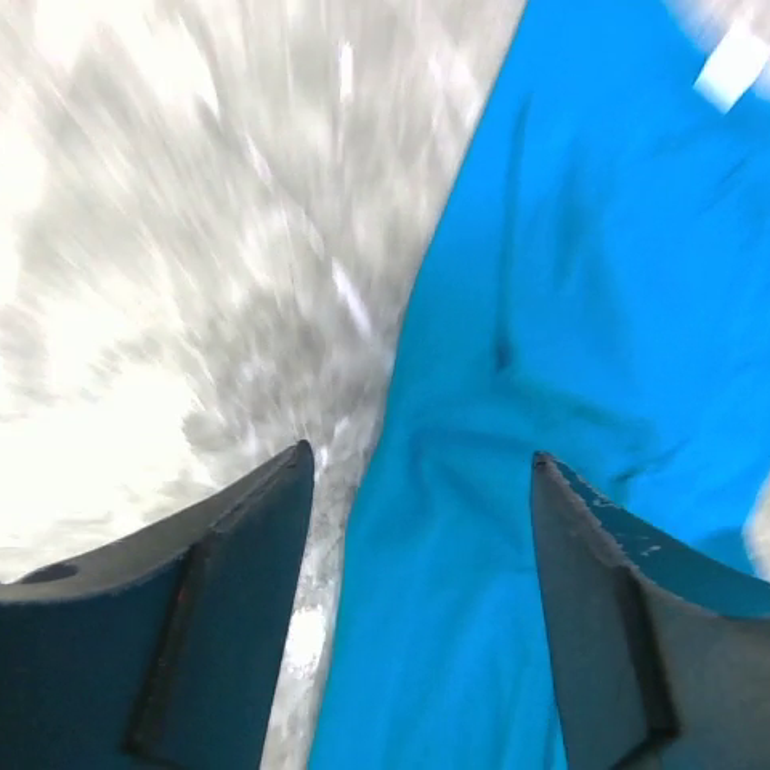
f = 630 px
Moving straight along its axis, the tool tip reaches the level of the small white label at <741, 55> after 11.2 inches.
The lateral correction needed for the cloth at <613, 316> is to the right.
The side of the gripper that the small white label at <741, 55> is on is the right.
Moving straight along its axis, the tool tip reaches the level of the cloth at <613, 316> after 5.5 inches.
